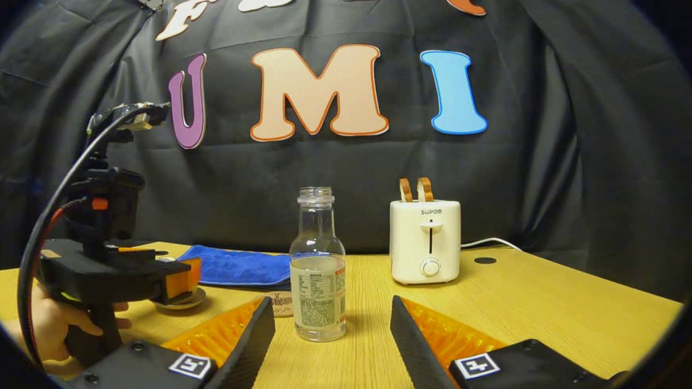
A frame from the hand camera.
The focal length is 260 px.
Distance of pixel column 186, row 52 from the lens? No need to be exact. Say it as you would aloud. six hundred forty-one millimetres
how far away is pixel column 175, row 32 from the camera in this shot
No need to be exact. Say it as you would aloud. six hundred forty-six millimetres
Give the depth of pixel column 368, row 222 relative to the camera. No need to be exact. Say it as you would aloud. six hundred sixty-nine millimetres
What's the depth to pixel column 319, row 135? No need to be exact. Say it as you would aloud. six hundred forty millimetres
